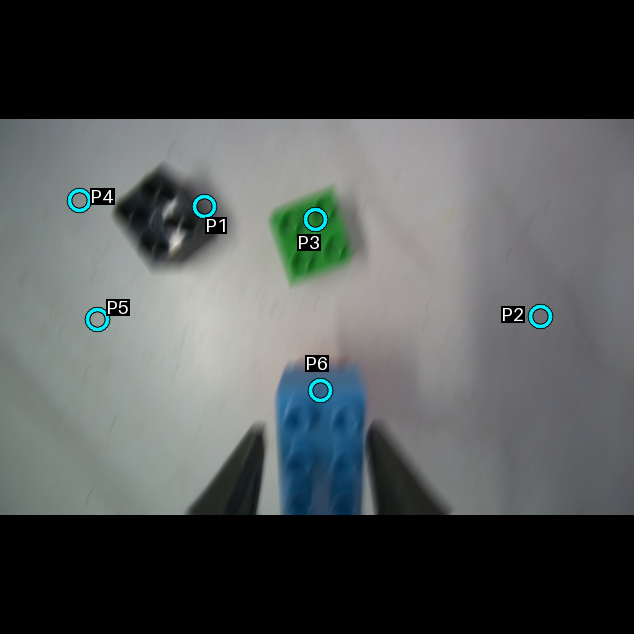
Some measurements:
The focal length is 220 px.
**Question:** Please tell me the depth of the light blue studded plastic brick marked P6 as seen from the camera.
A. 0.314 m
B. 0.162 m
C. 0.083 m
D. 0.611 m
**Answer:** C. 0.083 m

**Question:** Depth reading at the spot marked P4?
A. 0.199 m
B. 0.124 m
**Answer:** B. 0.124 m

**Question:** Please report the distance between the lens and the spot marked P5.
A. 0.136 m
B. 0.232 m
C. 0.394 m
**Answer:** A. 0.136 m

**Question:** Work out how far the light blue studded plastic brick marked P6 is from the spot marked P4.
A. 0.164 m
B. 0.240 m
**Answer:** A. 0.164 m

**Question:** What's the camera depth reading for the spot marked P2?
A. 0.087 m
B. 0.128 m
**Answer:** B. 0.128 m

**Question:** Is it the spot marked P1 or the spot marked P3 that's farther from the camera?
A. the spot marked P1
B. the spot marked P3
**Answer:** A. the spot marked P1

